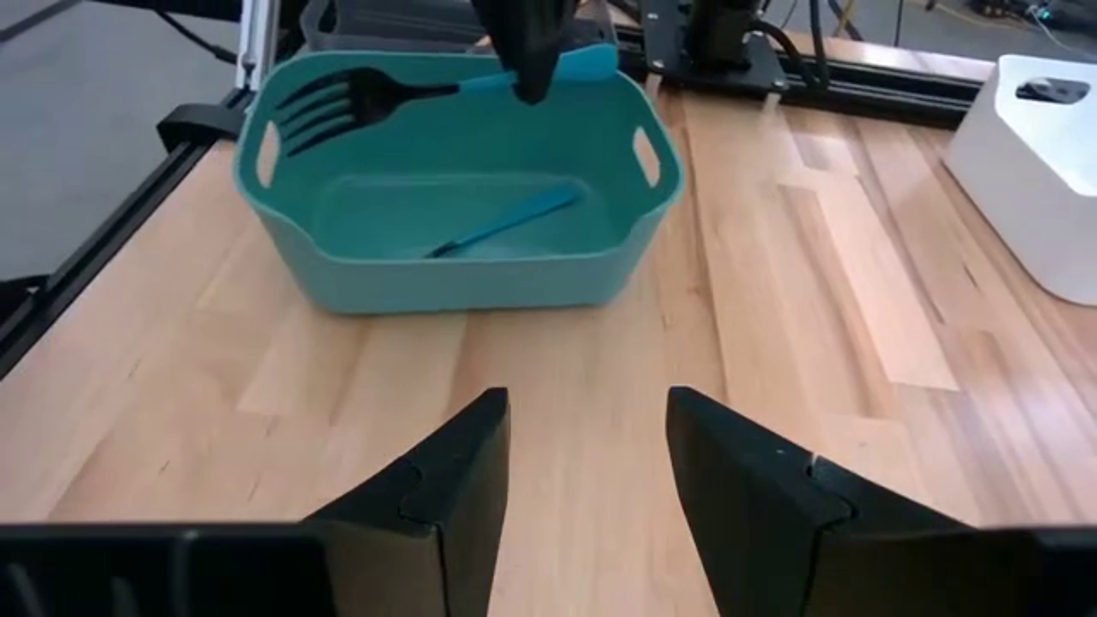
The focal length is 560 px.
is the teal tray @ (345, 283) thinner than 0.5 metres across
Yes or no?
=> yes
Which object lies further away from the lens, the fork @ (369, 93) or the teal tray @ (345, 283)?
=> the fork
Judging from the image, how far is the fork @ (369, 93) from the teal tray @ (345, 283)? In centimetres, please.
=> ~13.1 centimetres
